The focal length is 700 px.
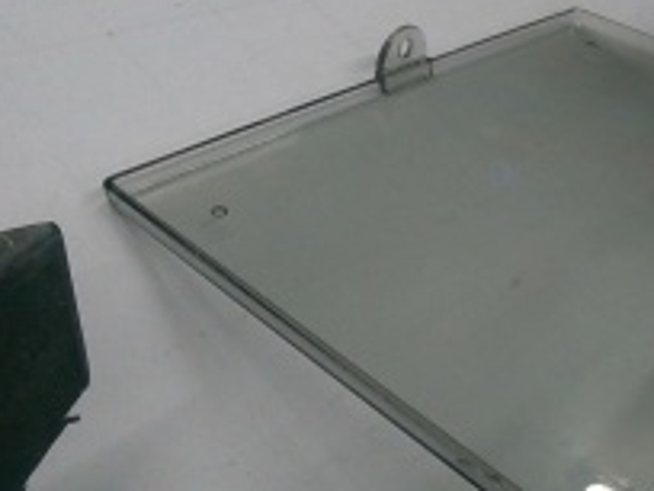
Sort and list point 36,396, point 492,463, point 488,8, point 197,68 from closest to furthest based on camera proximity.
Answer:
1. point 36,396
2. point 492,463
3. point 197,68
4. point 488,8

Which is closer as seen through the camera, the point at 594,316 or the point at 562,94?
the point at 594,316

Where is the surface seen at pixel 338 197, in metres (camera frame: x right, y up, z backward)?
(0.003, 0.011, -0.160)

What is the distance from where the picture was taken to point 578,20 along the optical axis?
251 mm

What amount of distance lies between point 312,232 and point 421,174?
0.038m

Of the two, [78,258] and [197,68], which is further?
[197,68]

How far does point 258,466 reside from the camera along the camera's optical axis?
11.5 cm

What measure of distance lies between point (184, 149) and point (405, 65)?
0.249 ft

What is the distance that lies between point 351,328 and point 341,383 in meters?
0.013

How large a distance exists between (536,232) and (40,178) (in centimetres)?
11.3

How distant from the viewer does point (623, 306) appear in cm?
16.4

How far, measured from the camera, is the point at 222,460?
0.376 ft

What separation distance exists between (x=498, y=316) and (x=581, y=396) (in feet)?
0.081

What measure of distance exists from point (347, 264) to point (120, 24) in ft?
0.274

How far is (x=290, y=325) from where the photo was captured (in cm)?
13.4

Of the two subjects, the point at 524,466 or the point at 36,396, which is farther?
the point at 524,466

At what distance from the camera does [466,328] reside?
0.146m

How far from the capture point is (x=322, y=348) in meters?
0.133

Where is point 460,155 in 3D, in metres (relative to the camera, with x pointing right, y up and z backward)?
(0.035, 0.023, -0.182)

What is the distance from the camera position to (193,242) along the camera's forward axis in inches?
5.55

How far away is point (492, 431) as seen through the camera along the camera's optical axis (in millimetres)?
132

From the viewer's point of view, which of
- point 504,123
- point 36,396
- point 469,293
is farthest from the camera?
point 504,123

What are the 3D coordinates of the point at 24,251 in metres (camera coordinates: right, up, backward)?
(-0.031, -0.001, -0.075)
